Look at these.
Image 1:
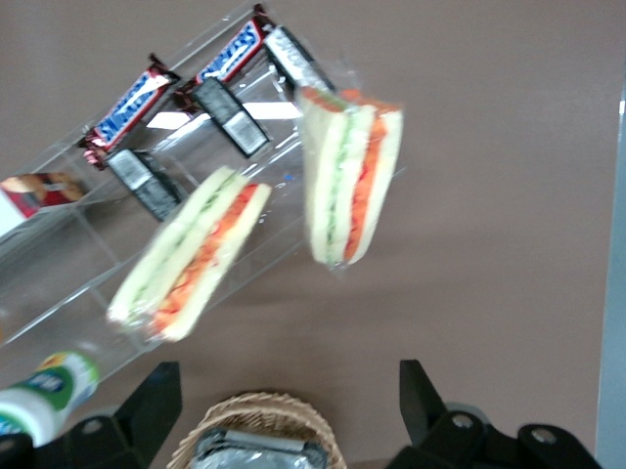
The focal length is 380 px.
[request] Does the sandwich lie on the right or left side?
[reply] left
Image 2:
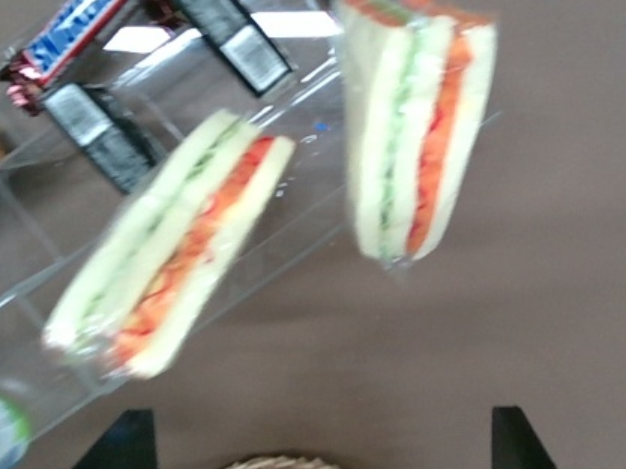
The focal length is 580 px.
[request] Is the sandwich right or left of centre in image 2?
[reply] left
